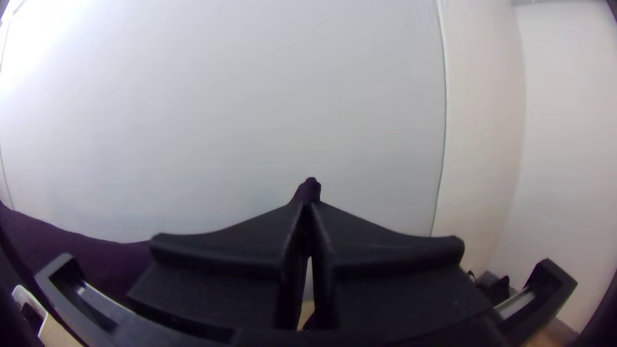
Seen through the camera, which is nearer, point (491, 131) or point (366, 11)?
point (366, 11)

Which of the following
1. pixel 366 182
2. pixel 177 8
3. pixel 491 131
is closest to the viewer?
pixel 177 8

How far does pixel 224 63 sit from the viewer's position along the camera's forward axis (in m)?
0.43

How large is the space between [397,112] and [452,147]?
0.28 meters

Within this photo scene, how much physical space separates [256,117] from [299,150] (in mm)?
123

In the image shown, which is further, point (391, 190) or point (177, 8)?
point (391, 190)

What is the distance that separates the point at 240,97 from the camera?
0.45 meters

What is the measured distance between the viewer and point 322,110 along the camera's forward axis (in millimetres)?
509

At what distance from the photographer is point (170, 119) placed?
1.341 feet

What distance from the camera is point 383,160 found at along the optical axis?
584 mm

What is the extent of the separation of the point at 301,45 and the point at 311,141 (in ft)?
0.73

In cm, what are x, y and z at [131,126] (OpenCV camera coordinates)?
(-40.1, -4.6, 37.8)

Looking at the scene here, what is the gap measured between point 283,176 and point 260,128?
0.402 ft

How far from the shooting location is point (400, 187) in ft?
2.04

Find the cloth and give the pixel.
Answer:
[310,189]

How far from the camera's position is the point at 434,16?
549mm

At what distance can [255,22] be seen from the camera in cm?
43.1

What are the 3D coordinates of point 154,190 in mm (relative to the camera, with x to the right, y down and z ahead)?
(-365, 103, 422)
